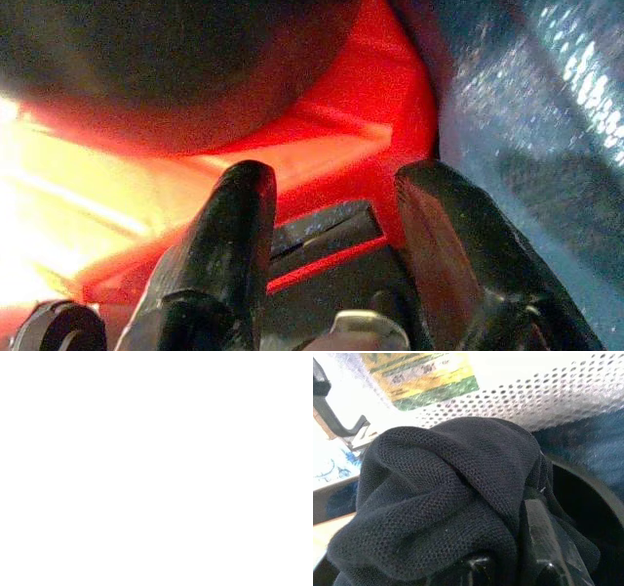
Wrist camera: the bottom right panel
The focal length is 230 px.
The bunched dark knit garment at pixel (441,495): less than 2.6 cm from camera?
(A) No
(B) Yes
Answer: A
Which is further into the scene, the spot at (516,376) or the spot at (546,529)?
(A) the spot at (546,529)
(B) the spot at (516,376)
Answer: B
Which object, the spot at (587,463) or the spot at (462,372), has more distance to the camera?
(A) the spot at (462,372)
(B) the spot at (587,463)
Answer: B
Guess how far the spot at (545,384) is from the lens.
(A) 20.1 cm
(B) 10.9 cm
(C) 37.1 cm
(D) 68.2 cm
Answer: A
Depth of the spot at (469,395) from the viewer?
(A) 32.7 cm
(B) 21.2 cm
Answer: B
